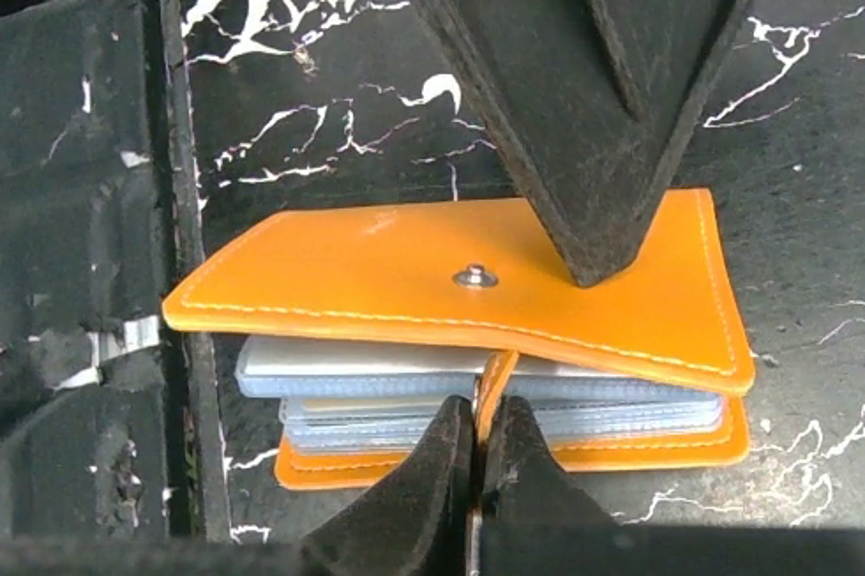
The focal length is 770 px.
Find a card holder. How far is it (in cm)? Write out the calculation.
Location: (361, 278)
Opposite edges: (246, 351), (740, 325)
Size in the image = √((740 − 246)² + (351 − 325)²) = 495 px
True size ≈ 9.4 cm
Distance = focal length × true size ÷ size in the image = 770 × 9.4 ÷ 495 = 14.6 cm
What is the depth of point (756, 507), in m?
0.183
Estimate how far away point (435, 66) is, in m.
0.218
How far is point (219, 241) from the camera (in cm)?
21.4
